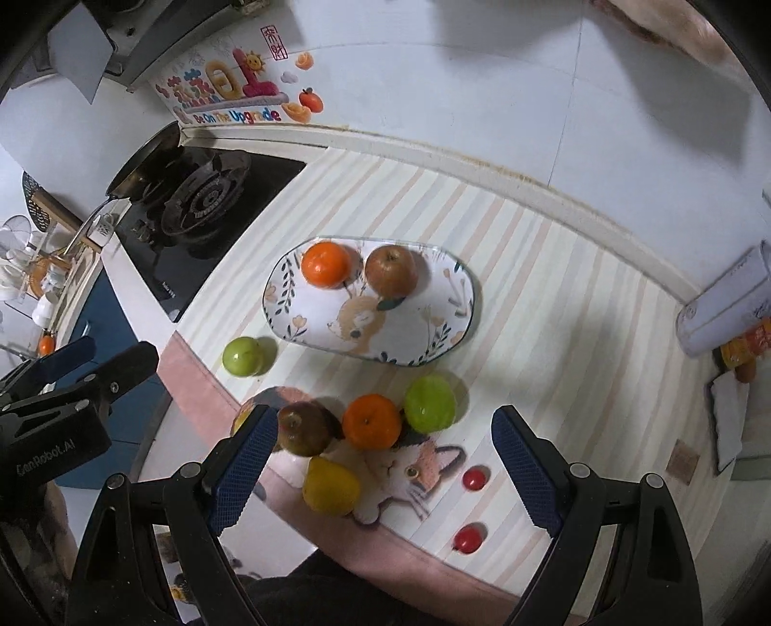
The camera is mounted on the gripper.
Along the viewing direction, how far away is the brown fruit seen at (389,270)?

It's about 32.8 cm away.

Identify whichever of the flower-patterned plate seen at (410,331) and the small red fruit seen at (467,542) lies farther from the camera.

The flower-patterned plate sits farther back.

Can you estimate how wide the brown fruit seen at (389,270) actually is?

I'd put it at 5.9 cm.

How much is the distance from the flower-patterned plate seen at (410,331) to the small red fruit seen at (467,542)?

Best guess: 25.6 cm.

